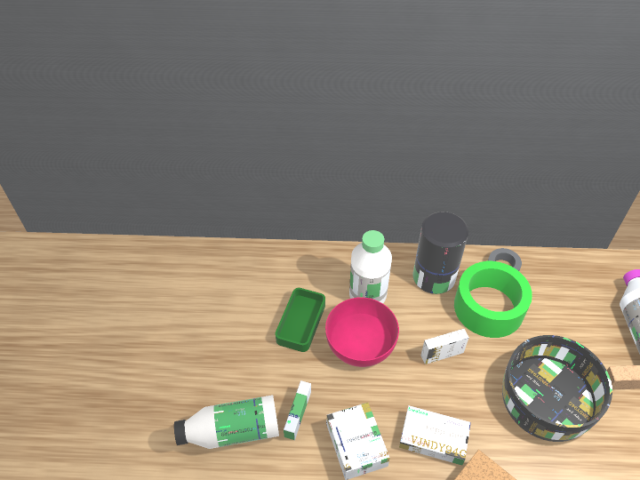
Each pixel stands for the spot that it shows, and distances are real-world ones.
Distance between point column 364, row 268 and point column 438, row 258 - 10.8 centimeters
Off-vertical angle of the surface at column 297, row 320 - 90 deg
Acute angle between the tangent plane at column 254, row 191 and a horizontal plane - 90 deg
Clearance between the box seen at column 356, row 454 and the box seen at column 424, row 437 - 2.2 centimeters
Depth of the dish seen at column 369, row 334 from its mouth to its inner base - 3.0 centimeters
